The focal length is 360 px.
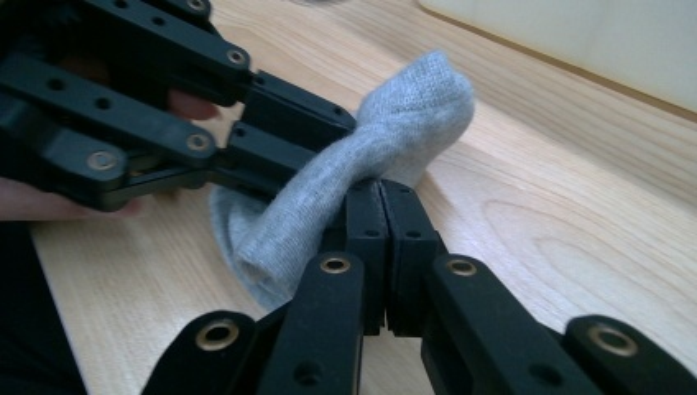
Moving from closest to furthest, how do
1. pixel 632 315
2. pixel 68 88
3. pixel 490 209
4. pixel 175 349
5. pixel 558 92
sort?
1. pixel 175 349
2. pixel 68 88
3. pixel 632 315
4. pixel 490 209
5. pixel 558 92

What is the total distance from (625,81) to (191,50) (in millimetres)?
167

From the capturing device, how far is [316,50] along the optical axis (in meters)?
0.201

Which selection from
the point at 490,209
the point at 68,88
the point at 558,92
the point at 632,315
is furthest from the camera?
the point at 558,92

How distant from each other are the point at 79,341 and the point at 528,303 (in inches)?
5.85

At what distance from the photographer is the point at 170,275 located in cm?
13.2

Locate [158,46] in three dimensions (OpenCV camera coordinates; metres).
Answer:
(-0.058, -0.046, 0.109)

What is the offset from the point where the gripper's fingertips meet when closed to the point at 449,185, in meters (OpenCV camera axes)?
(0.030, -0.011, 0.025)

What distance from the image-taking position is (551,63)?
16.8 centimetres

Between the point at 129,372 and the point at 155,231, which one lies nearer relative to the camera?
the point at 129,372

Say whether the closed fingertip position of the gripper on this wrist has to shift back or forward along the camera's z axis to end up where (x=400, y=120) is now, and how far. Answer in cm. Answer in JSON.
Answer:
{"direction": "back", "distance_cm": 2.1}

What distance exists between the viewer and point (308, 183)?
0.091 meters

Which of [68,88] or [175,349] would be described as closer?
[175,349]

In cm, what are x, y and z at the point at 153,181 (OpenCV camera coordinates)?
(-5.5, -0.4, 10.1)

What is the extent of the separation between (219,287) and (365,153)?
74mm

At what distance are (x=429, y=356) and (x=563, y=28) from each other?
15.1cm

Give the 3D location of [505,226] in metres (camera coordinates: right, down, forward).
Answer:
(0.055, 0.010, 0.124)

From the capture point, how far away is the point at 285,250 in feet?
0.290

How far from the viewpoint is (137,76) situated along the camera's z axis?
11.9 centimetres

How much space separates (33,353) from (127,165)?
0.515 feet

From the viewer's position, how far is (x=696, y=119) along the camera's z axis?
0.452 feet

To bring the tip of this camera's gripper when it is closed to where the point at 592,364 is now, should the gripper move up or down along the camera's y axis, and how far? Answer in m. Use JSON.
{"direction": "down", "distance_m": 0.018}

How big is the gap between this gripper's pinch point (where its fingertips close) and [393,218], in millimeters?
31

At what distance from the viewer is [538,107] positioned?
0.154 metres

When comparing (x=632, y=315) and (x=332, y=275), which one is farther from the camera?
(x=632, y=315)

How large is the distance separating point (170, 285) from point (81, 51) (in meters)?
0.081

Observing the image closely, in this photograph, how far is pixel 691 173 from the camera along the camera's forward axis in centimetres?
12.6
